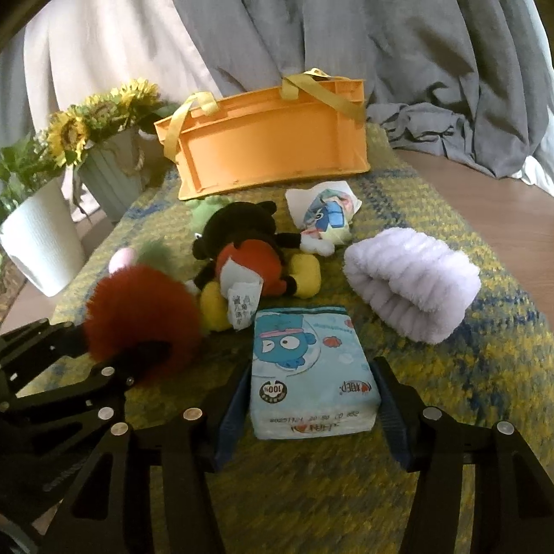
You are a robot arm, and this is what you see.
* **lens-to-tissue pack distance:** 9.5 cm
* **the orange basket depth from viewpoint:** 29.6 cm
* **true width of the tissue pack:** 4.8 cm
